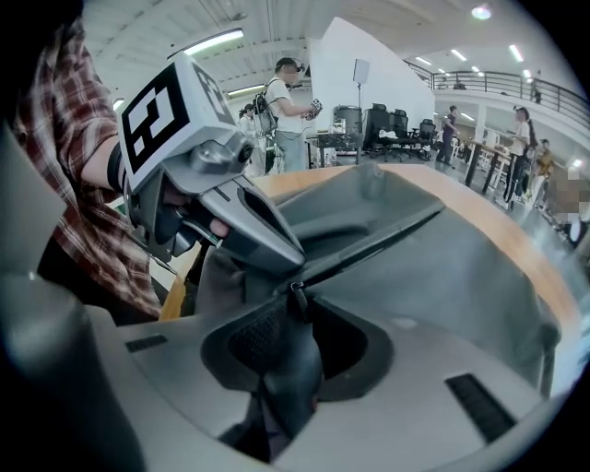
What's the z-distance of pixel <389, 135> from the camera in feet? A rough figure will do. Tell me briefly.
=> Estimated at 7 ft.
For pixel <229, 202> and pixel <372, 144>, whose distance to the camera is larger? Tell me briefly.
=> The more distant is pixel <372, 144>.
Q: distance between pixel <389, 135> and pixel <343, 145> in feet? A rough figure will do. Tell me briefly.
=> Somewhere around 6 ft.
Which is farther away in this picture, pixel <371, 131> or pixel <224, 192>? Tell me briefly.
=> Farther: pixel <371, 131>
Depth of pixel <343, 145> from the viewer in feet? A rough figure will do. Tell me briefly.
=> Roughly 4 ft.
